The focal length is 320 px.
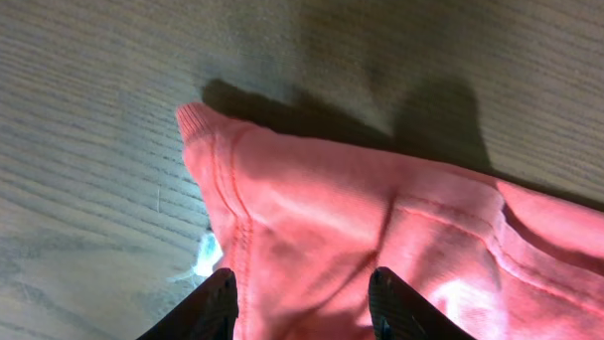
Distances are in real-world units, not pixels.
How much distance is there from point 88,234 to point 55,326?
0.068m

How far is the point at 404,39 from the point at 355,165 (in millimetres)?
59

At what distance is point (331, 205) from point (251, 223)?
0.116 ft

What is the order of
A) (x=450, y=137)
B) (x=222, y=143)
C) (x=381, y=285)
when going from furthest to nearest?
(x=450, y=137) → (x=222, y=143) → (x=381, y=285)

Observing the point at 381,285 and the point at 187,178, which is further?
the point at 187,178

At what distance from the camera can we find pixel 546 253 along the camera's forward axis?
0.524ft

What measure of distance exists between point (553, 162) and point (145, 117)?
0.197 metres

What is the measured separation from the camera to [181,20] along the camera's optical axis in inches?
5.44

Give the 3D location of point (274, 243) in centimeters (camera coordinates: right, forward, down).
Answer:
(-1.2, 13.9, 3.1)

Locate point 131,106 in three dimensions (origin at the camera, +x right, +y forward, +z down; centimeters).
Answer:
(-7.9, 14.9, -2.9)

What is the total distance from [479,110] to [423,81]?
1.19 inches

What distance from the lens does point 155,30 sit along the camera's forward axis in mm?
139

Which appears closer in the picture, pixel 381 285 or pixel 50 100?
pixel 381 285

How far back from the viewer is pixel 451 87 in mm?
146

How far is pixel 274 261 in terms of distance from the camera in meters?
0.140

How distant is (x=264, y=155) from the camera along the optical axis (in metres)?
0.132

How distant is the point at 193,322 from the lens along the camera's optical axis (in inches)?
2.48

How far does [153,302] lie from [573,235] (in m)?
0.224

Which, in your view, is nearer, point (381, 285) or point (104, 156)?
point (381, 285)

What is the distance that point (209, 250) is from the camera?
171 millimetres

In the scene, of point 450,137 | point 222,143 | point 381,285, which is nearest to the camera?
point 381,285

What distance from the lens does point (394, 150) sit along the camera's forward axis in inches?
6.07

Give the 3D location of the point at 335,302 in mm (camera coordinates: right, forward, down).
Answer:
(15, 144, 59)
